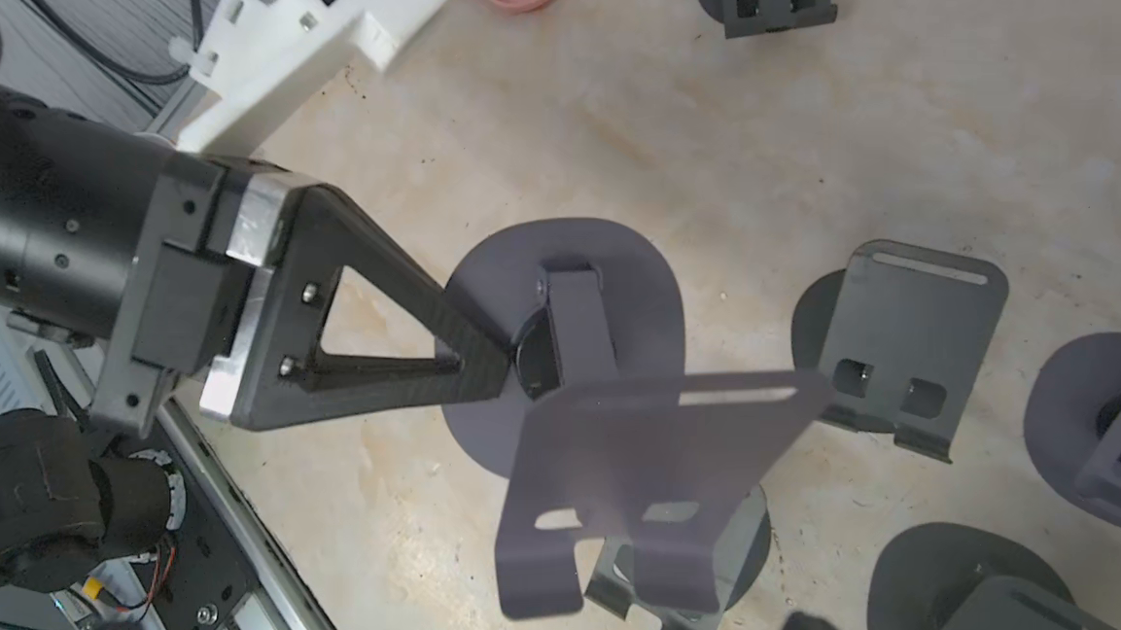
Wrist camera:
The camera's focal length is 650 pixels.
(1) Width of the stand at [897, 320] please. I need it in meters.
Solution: 0.091m
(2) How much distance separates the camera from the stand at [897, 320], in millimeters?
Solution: 288mm
